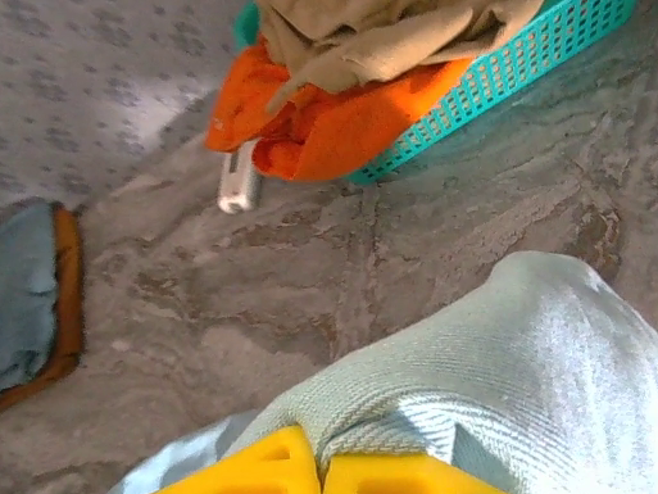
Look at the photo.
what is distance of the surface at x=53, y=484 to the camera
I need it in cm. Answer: The surface at x=53, y=484 sits about 57.0 cm away.
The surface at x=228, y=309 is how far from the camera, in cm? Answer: The camera is 53.9 cm from the surface at x=228, y=309.
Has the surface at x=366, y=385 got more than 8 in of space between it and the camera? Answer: No.
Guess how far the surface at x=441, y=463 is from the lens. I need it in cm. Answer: Looks like 7.5 cm.
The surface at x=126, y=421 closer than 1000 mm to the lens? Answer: Yes.
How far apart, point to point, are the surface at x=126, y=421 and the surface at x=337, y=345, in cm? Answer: Close to 27.6 cm.
